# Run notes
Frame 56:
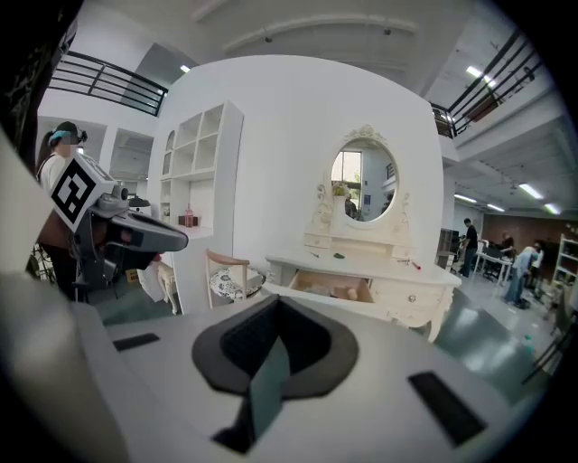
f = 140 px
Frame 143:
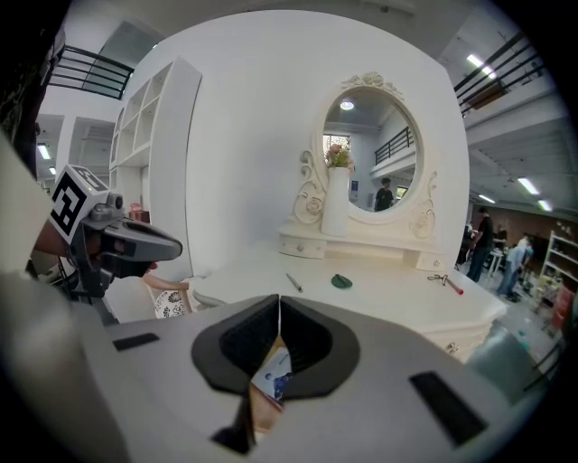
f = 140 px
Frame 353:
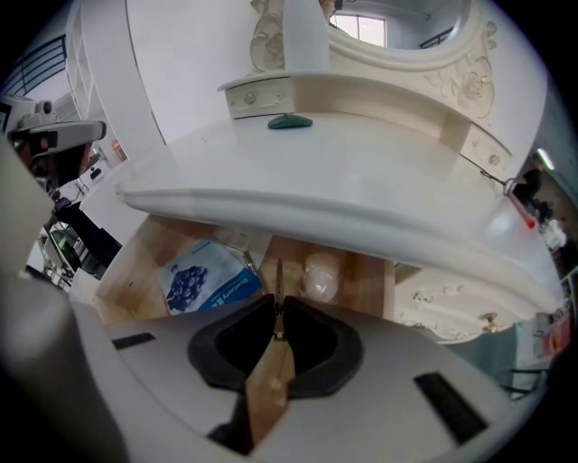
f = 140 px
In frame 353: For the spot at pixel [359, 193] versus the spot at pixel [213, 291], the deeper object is the spot at pixel [213, 291].
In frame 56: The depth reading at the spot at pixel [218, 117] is 0.996 m.
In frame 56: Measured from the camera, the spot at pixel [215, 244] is 1.043 m away.
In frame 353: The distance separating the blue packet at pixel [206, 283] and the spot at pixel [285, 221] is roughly 0.165 m.
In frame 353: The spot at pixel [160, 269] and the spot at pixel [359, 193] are 0.286 m apart.
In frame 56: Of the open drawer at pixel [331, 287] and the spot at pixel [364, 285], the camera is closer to the spot at pixel [364, 285].
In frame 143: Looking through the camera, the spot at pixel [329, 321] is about 0.068 m away.
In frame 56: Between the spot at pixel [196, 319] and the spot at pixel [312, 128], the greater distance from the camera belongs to the spot at pixel [312, 128].
